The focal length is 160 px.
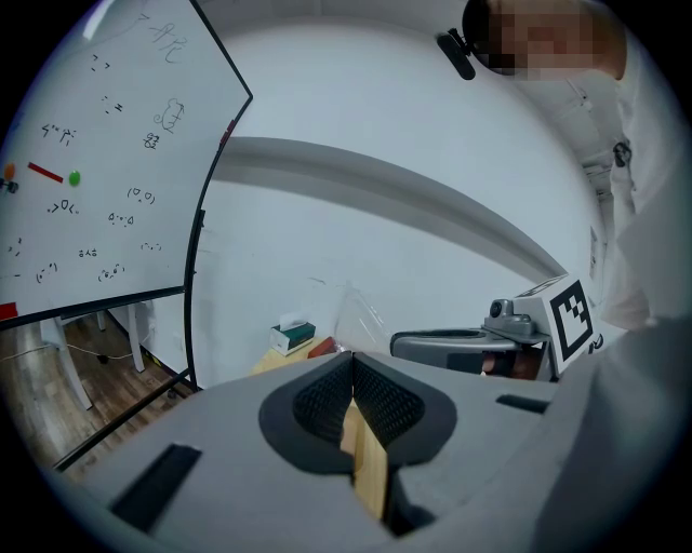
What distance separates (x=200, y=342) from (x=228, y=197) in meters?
0.782

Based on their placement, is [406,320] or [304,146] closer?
[304,146]

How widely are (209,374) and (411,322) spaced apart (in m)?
1.154

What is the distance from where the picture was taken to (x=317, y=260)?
26.03 inches

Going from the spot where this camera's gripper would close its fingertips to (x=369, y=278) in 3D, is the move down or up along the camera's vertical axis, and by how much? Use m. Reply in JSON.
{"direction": "up", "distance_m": 0.041}

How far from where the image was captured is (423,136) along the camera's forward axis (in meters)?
0.483

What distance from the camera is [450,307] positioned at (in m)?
0.693

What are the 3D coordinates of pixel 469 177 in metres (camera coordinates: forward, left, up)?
(0.500, -0.488, 0.389)

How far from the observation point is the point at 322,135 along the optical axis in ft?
1.542

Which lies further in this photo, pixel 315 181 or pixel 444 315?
pixel 444 315

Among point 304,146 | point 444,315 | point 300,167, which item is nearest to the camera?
point 304,146

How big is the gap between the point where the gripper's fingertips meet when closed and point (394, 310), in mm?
617

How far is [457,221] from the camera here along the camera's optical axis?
66.2 centimetres

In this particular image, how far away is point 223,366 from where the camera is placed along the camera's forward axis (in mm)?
689

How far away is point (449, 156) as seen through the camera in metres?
0.492

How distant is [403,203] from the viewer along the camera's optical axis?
65.0 centimetres

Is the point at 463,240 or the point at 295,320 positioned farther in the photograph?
the point at 463,240

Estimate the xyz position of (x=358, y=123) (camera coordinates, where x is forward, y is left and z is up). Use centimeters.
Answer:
(47.2, -4.2, 56.1)

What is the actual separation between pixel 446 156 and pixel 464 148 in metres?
0.131

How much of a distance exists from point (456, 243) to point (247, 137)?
3.297 feet

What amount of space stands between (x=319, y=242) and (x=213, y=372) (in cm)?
94.7

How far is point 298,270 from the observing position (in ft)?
2.172

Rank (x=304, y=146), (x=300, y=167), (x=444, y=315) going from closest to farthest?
1. (x=304, y=146)
2. (x=300, y=167)
3. (x=444, y=315)

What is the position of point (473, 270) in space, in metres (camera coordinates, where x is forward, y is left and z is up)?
(0.684, -0.617, 0.022)

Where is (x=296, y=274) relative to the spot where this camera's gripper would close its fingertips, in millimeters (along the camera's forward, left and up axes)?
(553, 218, 54)

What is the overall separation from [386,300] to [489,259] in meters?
0.595

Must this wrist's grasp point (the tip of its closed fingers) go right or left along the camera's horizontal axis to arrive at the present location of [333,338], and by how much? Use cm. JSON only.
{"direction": "left", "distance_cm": 6.3}
